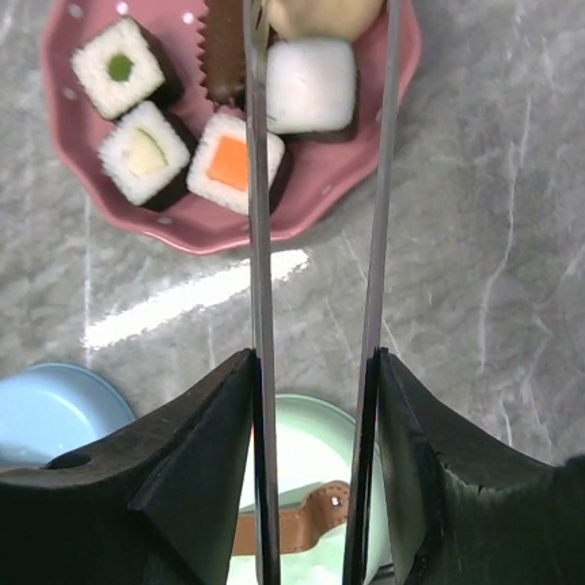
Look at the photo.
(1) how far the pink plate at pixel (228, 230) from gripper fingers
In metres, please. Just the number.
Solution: 0.142
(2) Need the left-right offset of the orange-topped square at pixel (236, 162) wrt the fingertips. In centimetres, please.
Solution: left by 4.1
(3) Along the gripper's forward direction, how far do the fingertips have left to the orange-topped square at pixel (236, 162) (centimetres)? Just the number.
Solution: 12.7
